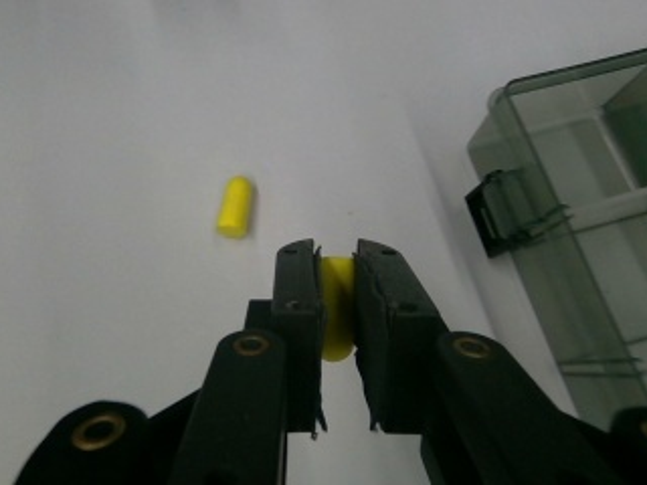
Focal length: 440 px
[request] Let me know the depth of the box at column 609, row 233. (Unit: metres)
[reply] 0.187 m
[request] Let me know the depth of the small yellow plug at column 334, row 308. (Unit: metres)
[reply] 0.089 m
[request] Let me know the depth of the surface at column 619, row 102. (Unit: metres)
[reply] 0.188 m
